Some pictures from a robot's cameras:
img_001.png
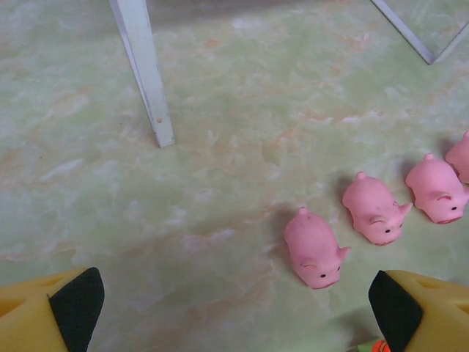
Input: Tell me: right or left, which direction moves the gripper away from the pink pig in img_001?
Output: left
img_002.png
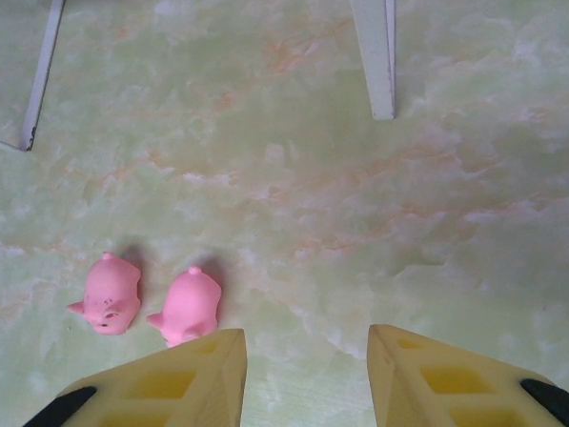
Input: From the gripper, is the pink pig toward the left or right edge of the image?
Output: left
